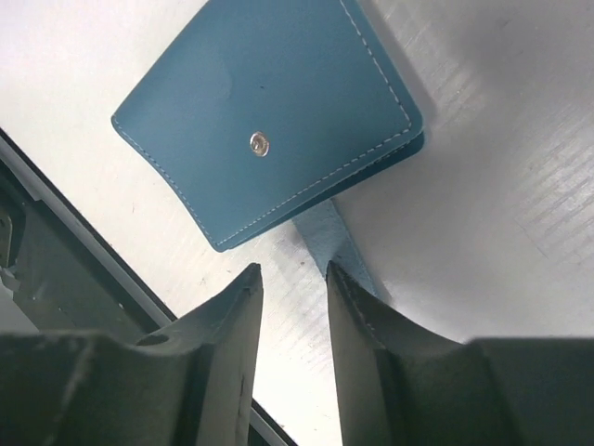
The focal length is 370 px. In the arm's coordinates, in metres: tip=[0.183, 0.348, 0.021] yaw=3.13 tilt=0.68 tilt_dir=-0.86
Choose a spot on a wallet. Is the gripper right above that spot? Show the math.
Wallet: pixel (275, 104)
Where the gripper would land: (308, 257)
Gap right in the image ≈ -0.004 m
Gap up in the image ≈ 0.065 m
Image right, in the arm's axes = (cos(yaw), sin(yaw)) = (cos(3.13), sin(3.13)) = (-1.000, 0.012)
Image up, in the arm's axes = (-sin(yaw), cos(yaw)) = (-0.012, -1.000)
Move = gap right × image right + gap up × image up = -0.004 × (-1.000, 0.012) + 0.065 × (-0.012, -1.000) = (0.003, -0.065) m
Goal = tip + move = (0.183, 0.348) + (0.003, -0.065) = (0.186, 0.283) m
Length of the move = √(0.003² + (-0.065)²) = 0.065 m
Lined up (within 0.02 m)? 0.065 ≥ 0.02, so no
